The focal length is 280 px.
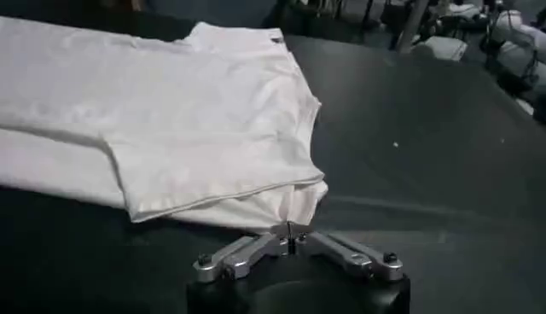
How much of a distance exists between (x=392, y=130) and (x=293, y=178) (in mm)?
193

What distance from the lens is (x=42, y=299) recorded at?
0.187 metres

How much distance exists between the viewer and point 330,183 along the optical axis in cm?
29.5

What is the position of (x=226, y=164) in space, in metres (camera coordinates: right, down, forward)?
(-0.048, 0.004, 0.277)

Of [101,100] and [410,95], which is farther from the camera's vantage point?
[410,95]

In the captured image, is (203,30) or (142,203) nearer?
(142,203)

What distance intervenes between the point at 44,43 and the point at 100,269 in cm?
42.4

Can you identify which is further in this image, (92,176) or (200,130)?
(200,130)

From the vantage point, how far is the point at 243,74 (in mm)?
422

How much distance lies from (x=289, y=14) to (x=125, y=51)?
126.5 cm

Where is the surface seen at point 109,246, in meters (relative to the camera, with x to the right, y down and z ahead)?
(-0.131, 0.068, 0.219)

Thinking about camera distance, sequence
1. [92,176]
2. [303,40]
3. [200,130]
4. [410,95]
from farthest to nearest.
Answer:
1. [303,40]
2. [410,95]
3. [200,130]
4. [92,176]

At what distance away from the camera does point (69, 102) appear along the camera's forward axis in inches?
13.15

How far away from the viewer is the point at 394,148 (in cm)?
35.2

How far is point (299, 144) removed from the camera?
312 millimetres

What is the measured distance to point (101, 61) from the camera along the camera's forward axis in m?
0.416

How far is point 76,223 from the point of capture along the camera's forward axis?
231 mm

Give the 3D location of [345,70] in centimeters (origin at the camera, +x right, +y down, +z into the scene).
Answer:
(13.1, -16.7, 51.5)

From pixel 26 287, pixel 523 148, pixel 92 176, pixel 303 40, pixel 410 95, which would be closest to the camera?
pixel 26 287

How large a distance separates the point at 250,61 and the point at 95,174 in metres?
0.300

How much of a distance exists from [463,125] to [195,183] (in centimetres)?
39.6

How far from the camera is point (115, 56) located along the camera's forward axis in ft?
1.411

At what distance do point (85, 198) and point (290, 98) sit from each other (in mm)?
264
